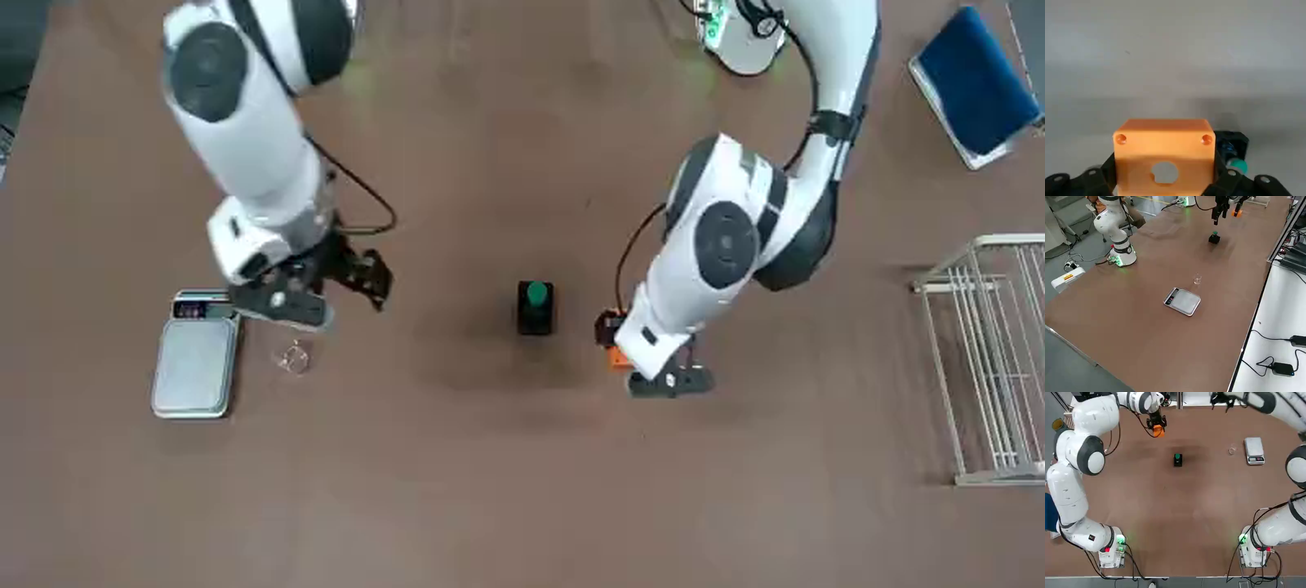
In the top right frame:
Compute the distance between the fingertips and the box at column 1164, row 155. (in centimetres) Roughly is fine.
4 cm
